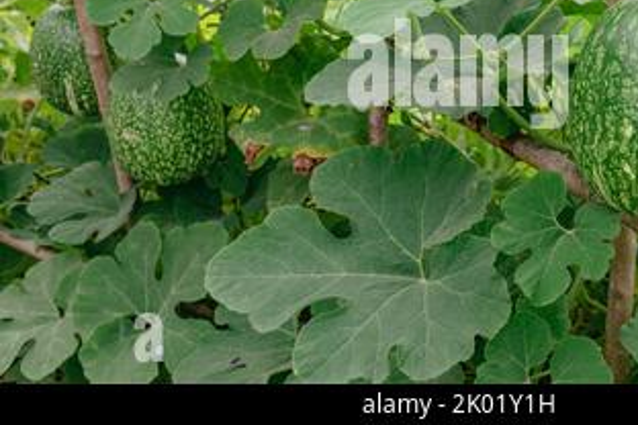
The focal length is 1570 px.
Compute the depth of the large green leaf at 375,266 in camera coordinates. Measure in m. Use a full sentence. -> In camera coordinates, the large green leaf at 375,266 has a depth of 1.65 metres.
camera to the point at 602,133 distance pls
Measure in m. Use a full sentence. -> The camera sees the point at 602,133 at a depth of 1.53 metres.
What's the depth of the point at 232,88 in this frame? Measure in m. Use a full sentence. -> The estimated depth of the point at 232,88 from the camera is 1.87 metres.
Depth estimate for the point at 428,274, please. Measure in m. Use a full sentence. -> The distance from the camera to the point at 428,274 is 1.64 metres.
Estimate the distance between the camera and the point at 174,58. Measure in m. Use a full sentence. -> Along the camera's viewing axis, the point at 174,58 is 1.87 metres out.
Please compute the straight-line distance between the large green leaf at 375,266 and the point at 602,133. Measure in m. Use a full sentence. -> A string stretched from the large green leaf at 375,266 to the point at 602,133 would measure 0.29 metres.
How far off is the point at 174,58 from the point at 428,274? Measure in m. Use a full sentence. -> The 3D distance between the point at 428,274 and the point at 174,58 comes to 0.45 metres.
